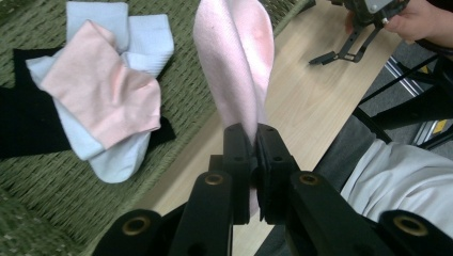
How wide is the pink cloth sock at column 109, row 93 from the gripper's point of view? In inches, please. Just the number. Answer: 2.9
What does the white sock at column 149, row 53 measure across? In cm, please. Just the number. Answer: 5.3
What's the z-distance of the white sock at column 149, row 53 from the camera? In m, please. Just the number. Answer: 0.287
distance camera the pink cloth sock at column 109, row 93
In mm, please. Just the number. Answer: 249
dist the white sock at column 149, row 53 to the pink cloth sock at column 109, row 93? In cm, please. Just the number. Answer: 7.3
